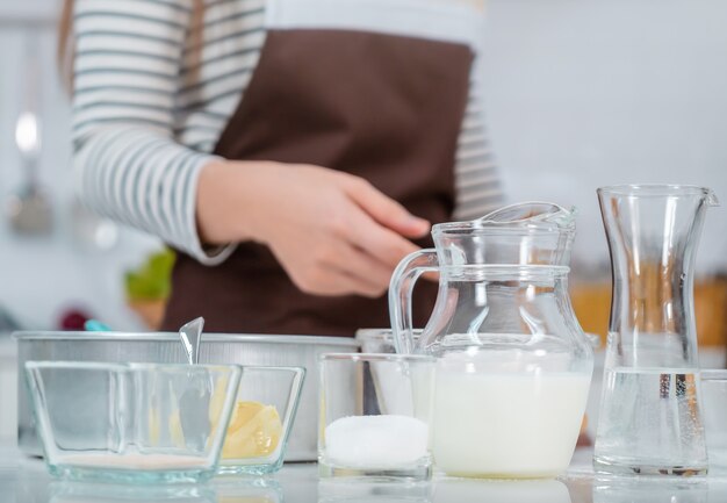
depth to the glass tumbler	113 cm
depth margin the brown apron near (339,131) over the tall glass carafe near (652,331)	71 cm
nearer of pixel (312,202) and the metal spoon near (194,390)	The metal spoon near (194,390)
